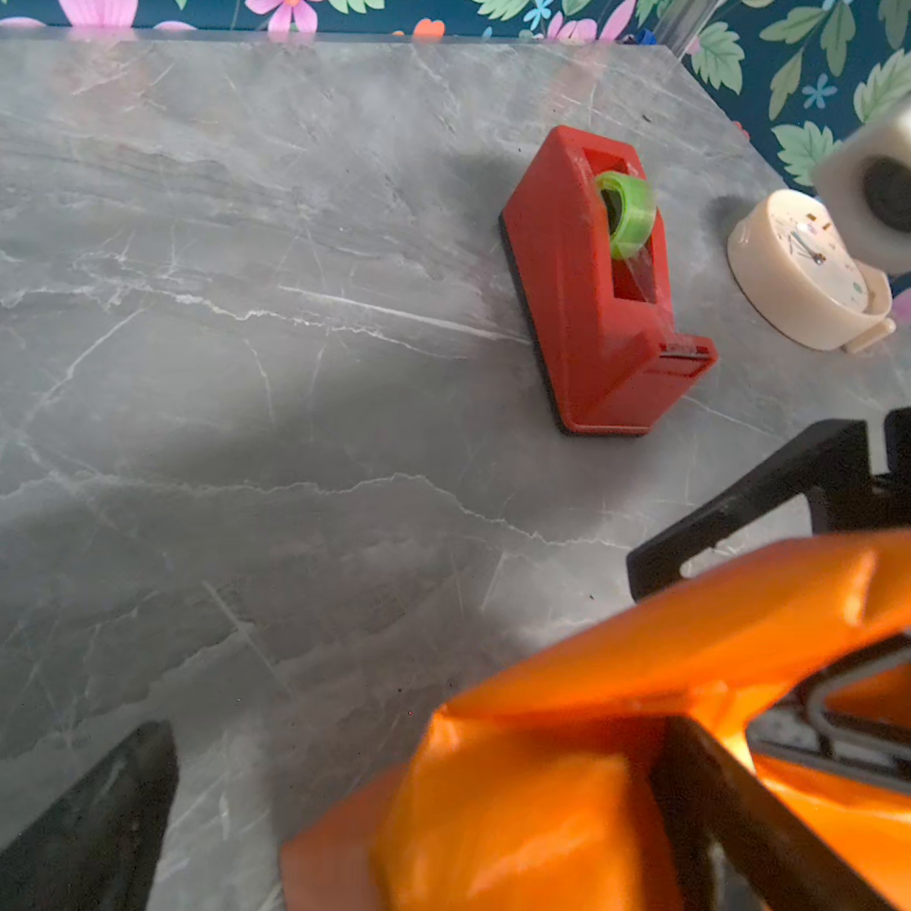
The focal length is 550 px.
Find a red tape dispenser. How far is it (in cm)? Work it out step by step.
Pixel: (594, 301)
Edges: (540, 146), (653, 425)
Size in the image = √((653 - 540)² + (425 - 146)²) = 301 px
Physical size ≈ 16.2 cm
Depth = focal length · physical size / size in the image = 550 · 16.2 / 301 = 29.6 cm
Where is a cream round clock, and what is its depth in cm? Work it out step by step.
Pixel: (798, 275)
Edges: (749, 213), (869, 347)
Size in the image = √((869 - 749)² + (347 - 213)²) = 180 px
Physical size ≈ 13.8 cm
Depth = focal length · physical size / size in the image = 550 · 13.8 / 180 = 42.2 cm
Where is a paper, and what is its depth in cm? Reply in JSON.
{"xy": [517, 819], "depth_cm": 8.3}
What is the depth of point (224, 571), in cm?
20.8
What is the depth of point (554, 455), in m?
0.290
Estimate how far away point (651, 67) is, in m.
0.561
